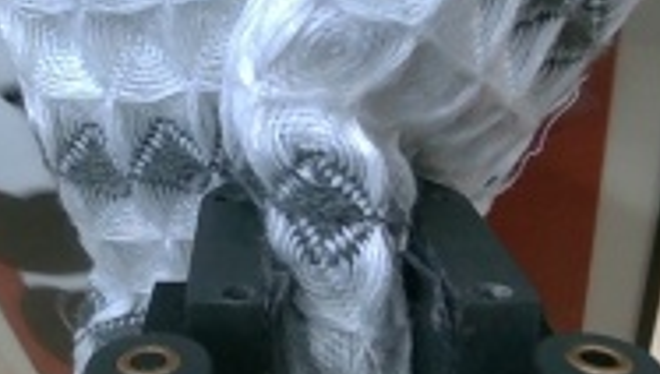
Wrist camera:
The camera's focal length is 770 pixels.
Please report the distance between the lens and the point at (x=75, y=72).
roughly 8.7 centimetres
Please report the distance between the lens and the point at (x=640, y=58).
roughly 11.9 centimetres
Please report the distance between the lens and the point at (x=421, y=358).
roughly 7.9 centimetres
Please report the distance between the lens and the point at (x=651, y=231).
roughly 14.4 centimetres
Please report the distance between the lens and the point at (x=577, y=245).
roughly 14.3 centimetres
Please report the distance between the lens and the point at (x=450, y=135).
roughly 8.5 centimetres
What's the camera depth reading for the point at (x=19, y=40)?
roughly 8.8 centimetres
